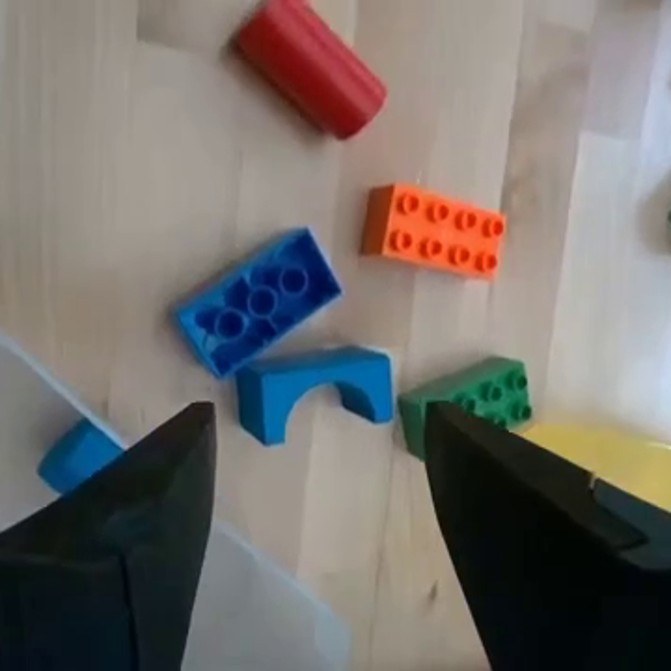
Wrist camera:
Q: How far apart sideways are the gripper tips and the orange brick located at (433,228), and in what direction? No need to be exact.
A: 0.06m right
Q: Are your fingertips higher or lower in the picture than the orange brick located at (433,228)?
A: Lower
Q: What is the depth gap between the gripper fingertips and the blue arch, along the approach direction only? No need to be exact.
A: 0.13m
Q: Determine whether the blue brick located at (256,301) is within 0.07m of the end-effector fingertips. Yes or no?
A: No
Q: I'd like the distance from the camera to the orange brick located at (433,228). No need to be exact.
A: 0.27m
